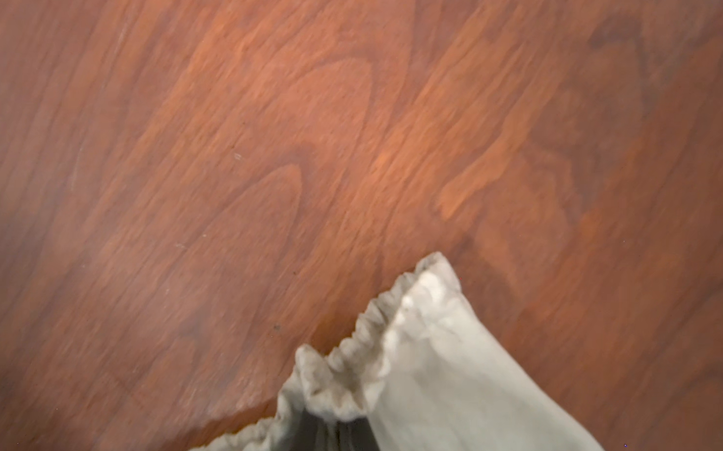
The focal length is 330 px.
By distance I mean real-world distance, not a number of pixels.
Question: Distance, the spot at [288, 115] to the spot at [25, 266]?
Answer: 9.5cm.

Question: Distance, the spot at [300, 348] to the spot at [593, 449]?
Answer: 8.4cm.

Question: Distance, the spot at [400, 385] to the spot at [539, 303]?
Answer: 4.5cm.

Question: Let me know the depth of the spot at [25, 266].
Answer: 9.7cm.

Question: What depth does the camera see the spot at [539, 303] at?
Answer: 9.7cm.

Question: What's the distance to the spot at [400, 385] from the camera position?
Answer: 9.4cm.

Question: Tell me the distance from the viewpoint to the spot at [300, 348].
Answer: 9.5cm.

